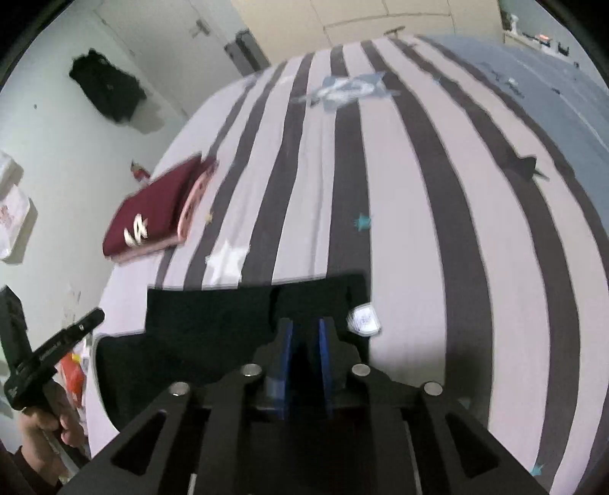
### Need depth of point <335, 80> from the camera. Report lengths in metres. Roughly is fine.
0.43 m from the camera.

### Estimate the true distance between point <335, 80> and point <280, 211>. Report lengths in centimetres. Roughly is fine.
Close to 40 cm.

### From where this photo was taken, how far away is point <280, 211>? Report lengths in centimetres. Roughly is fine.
Somewhere near 29 cm.

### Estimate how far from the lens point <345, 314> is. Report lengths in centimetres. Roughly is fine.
20 cm from the camera.

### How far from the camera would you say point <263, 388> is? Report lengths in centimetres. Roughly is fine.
Estimated at 7 cm.

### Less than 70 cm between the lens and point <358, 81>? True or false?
True.

